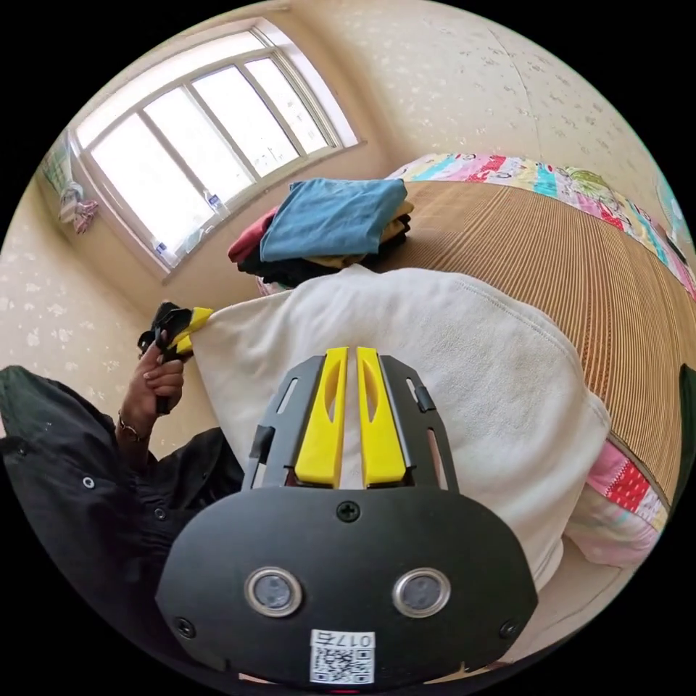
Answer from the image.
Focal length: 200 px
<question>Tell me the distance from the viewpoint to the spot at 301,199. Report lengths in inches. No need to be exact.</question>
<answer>16 in</answer>
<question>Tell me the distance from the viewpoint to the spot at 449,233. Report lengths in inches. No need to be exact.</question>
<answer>18 in</answer>
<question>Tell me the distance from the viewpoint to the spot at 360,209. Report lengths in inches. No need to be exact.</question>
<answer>13 in</answer>
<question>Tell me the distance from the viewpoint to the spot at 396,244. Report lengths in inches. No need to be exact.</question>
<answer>19 in</answer>
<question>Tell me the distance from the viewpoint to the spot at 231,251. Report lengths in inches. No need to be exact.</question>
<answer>22 in</answer>
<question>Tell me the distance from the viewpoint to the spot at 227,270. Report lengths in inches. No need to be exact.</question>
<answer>46 in</answer>
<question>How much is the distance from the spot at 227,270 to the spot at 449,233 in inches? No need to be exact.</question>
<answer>52 in</answer>
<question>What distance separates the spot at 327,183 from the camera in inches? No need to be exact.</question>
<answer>17 in</answer>
